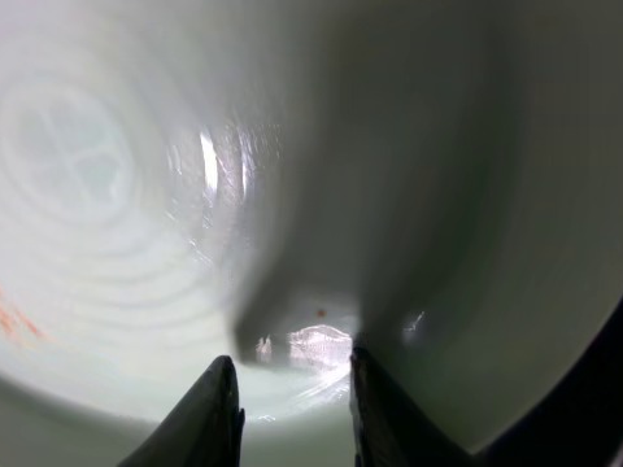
1. How much distance separates the camera from pixel <338, 56>?
Approximately 7.7 centimetres
2. Let me know the depth of pixel <586, 29>.
Approximately 7.3 centimetres
3. how far away is pixel <258, 83> from the camera in this shot
Approximately 8.1 centimetres
4. Pixel <447, 443> and pixel <181, 334>: distance?
Approximately 7.0 centimetres
5. Pixel <181, 334> farther than pixel <447, 443> by?
Approximately 4.7 centimetres
6. Give me the range from the camera to pixel <391, 327>.
Approximately 9.6 centimetres
7. Tell me how far into the scene pixel <27, 343> sits, measured from the camera.
Approximately 11.7 centimetres
